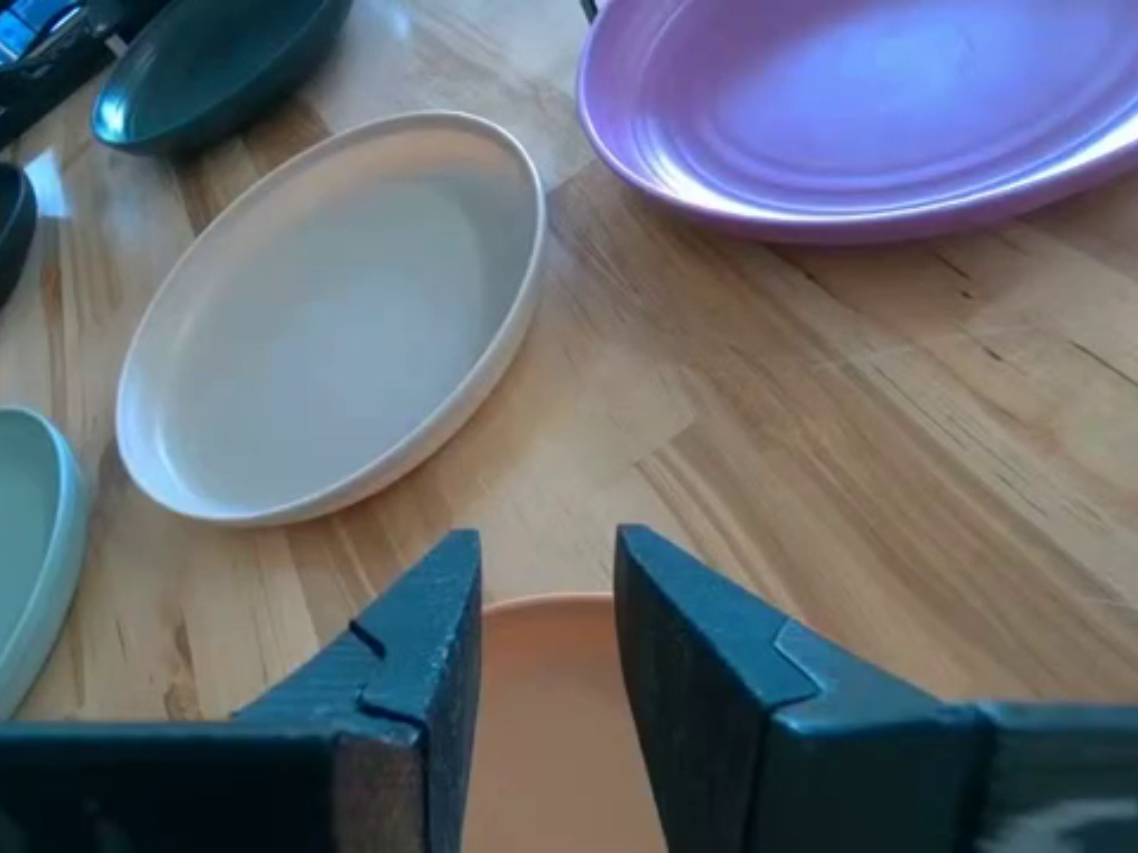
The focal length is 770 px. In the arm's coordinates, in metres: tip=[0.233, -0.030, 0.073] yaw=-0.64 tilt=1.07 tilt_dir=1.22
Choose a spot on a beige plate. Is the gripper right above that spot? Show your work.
Beige plate: at (563, 802)
Going straight down, the gripper lands at: (699, 717)
Gap right in the picture ~ -0.033 m
Gap up in the picture ~ -0.014 m
Picture right, in the arm's axes = (cos(yaw), sin(yaw)) = (cos(-0.64), sin(-0.64)) = (0.802, -0.597)
Picture up, in the arm's axes = (-sin(yaw), cos(yaw)) = (0.597, 0.802)
Move = gap right * picture right + gap up * picture up = -0.033 * (0.802, -0.597) + (-0.014) * (0.597, 0.802) = (-0.035, 0.008) m
New position = tip + move = (0.233, -0.030) + (-0.035, 0.008) = (0.198, -0.022) m
Length of the move = sqrt((-0.035)**2 + 0.008**2) = 0.036 m
Lined up (within 0.02 m)? 0.036 >= 0.02, so no
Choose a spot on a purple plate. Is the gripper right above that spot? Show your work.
Purple plate: at (821, 119)
Going straight down, the gripper lands at: (699, 717)
Gap right in the picture ~ 0.070 m
Gap up in the picture ~ 0.169 m
Picture right, in the arm's axes = (cos(yaw), sin(yaw)) = (cos(-0.64), sin(-0.64)) = (0.802, -0.597)
Picture up, in the arm's axes = (-sin(yaw), cos(yaw)) = (0.597, 0.802)
Move = gap right * picture right + gap up * picture up = 0.070 * (0.802, -0.597) + 0.169 * (0.597, 0.802) = (0.157, 0.094) m
New position = tip + move = (0.233, -0.030) + (0.157, 0.094) = (0.390, 0.064) m
Length of the move = sqrt(0.157**2 + 0.094**2) = 0.183 m
Lined up (within 0.02 m)? 0.183 >= 0.02, so no
